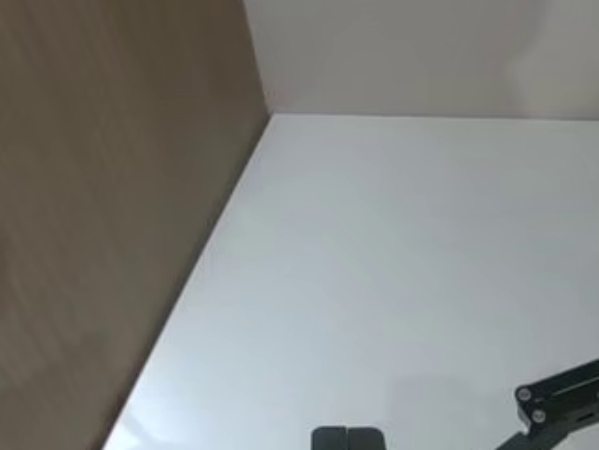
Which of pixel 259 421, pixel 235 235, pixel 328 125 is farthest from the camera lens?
pixel 328 125

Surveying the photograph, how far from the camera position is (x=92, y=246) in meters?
0.467

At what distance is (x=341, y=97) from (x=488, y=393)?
362mm

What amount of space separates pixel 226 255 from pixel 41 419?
0.229m

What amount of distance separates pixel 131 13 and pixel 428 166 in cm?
29.5

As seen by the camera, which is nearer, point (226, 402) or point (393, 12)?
point (226, 402)

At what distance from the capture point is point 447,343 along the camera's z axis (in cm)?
50.3

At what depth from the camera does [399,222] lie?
611 mm

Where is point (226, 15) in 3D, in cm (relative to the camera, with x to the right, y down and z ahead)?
(-6.3, -18.0, 65.2)

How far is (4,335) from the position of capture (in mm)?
388

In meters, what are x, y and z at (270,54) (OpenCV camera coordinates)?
(-0.027, -0.161, 0.716)

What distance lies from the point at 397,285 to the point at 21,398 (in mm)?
279

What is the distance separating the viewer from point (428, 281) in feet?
1.814

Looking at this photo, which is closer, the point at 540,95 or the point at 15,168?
the point at 15,168

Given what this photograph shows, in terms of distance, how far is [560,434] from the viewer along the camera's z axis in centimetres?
26.7

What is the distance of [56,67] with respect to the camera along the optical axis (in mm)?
424

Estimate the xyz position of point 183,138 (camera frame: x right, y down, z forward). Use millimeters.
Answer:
(-91, -67, 585)

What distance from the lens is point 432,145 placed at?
2.262ft

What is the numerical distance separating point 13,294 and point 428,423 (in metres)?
0.258

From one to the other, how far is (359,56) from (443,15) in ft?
0.289

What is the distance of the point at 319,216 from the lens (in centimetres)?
63.4

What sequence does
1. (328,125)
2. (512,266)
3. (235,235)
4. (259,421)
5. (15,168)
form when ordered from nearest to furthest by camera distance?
(15,168) < (259,421) < (512,266) < (235,235) < (328,125)
